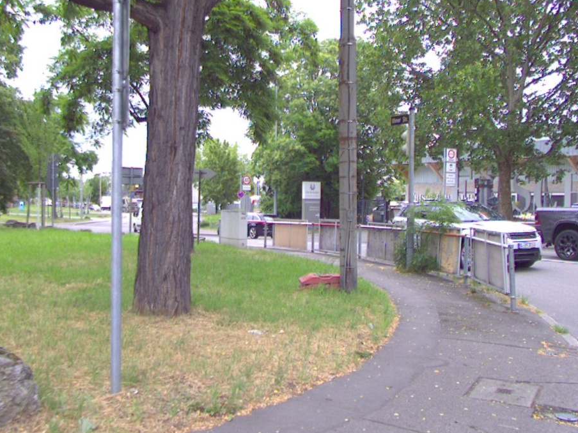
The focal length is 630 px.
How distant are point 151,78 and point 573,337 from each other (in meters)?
5.98

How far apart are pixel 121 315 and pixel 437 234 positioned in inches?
331

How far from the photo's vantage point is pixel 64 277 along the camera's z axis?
10.3 metres

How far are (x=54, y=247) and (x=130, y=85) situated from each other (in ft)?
40.2

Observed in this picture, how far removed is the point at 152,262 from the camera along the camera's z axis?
736 cm

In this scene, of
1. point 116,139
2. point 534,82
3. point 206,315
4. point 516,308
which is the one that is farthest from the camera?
point 534,82

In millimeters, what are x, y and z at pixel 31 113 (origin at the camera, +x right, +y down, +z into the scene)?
(-11447, -4421, 27102)

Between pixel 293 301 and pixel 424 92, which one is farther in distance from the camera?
pixel 424 92

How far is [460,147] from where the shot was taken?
35171 mm

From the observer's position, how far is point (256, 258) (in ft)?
47.1

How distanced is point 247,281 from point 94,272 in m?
2.80

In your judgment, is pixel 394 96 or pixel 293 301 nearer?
pixel 293 301

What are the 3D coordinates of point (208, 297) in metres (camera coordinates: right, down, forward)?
(-1.05, 1.02, 8.20)

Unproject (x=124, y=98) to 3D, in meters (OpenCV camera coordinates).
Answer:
(-1.26, -0.88, 4.76)

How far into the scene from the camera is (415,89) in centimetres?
3619

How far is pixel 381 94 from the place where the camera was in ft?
131

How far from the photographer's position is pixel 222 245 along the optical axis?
18268mm

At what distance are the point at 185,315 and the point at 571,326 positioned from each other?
519 centimetres

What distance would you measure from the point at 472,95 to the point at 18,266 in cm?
2295

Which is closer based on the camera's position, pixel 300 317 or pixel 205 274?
pixel 300 317

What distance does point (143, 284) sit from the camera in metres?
7.45

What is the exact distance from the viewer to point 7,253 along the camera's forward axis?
1402cm

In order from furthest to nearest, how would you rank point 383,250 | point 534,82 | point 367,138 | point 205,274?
point 367,138
point 534,82
point 383,250
point 205,274
